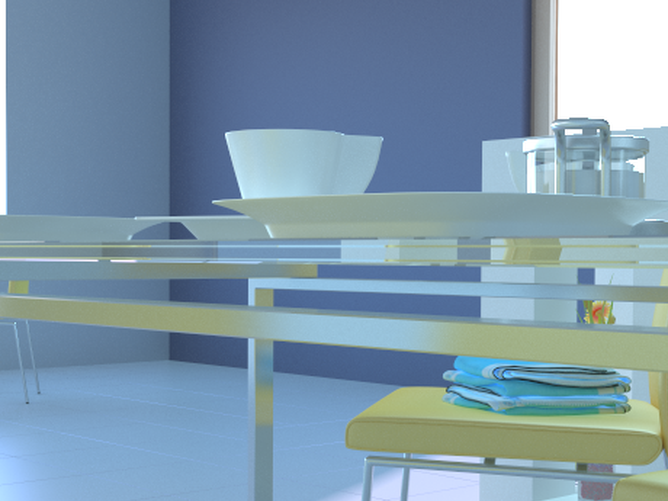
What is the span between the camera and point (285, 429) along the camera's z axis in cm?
429

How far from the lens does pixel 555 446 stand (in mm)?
1562

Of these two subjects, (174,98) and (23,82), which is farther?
(174,98)

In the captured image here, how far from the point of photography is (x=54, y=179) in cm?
660

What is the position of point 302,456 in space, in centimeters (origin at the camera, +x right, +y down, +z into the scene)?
(-9, 60, 370)

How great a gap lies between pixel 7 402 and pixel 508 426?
12.3 ft

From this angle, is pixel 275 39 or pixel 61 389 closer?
pixel 61 389

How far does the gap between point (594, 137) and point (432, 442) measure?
760 millimetres

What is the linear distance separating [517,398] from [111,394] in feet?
12.8

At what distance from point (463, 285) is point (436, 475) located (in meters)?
2.06

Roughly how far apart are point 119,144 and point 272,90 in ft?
3.19

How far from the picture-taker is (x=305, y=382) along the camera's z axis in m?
5.86

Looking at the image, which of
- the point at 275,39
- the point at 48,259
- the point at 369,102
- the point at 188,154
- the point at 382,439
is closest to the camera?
the point at 48,259

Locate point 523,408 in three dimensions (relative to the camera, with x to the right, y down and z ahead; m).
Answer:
(0.24, 0.20, 1.63)

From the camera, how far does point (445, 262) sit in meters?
0.53

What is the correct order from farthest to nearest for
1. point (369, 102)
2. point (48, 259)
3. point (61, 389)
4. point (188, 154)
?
point (188, 154)
point (369, 102)
point (61, 389)
point (48, 259)

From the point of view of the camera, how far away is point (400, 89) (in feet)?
18.8

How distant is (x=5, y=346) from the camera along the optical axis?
6.41 m

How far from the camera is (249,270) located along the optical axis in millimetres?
1570

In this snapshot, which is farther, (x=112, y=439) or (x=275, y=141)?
(x=112, y=439)

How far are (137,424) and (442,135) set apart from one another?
1.96m

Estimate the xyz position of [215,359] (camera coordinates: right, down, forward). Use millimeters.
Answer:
(-621, 573, 6748)

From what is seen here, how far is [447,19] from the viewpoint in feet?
18.1
